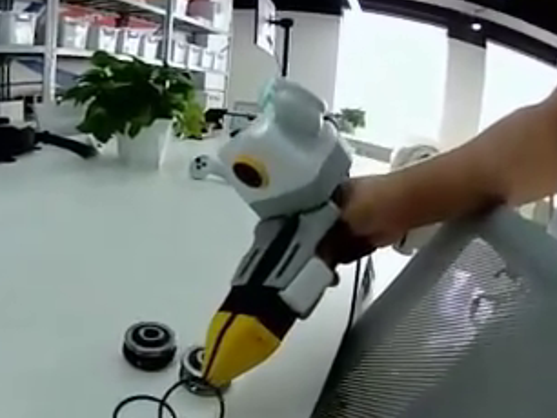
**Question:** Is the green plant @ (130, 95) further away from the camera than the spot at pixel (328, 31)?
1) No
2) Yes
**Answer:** 1)

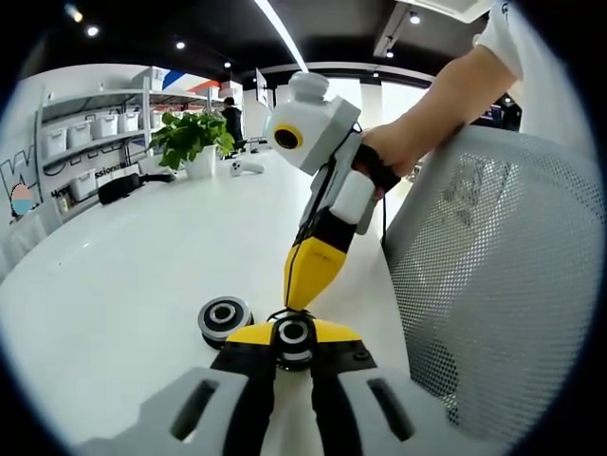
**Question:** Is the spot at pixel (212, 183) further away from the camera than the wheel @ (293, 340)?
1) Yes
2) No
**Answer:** 1)

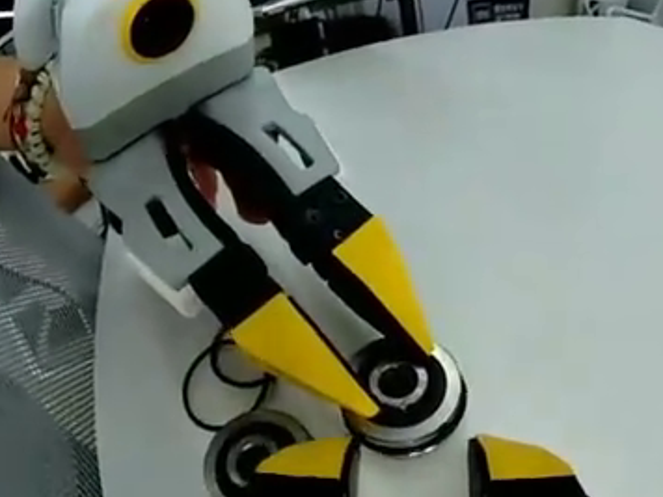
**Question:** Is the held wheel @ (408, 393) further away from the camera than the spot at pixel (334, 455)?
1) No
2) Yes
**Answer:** 2)

